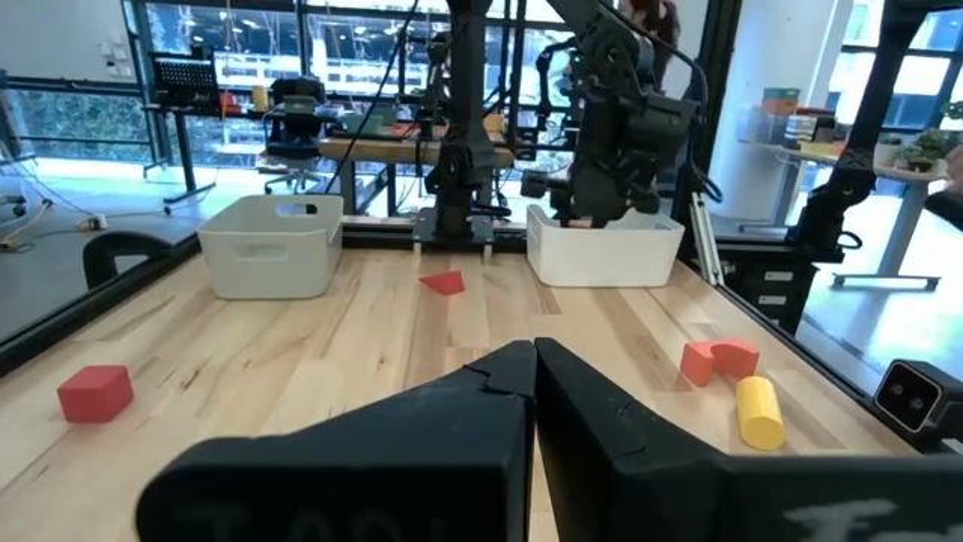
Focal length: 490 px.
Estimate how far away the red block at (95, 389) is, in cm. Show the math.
Actual size ~ 4.1 cm
Endpoints: (95, 366), (95, 422)
Size in pixels = 422 - 366 = 56 px
Distance = focal length * actual size / size in pixels = 490 * 4.1 / 56 = 35.9 cm
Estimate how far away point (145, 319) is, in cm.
50.2
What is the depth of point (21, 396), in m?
0.377
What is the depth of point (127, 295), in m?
0.550
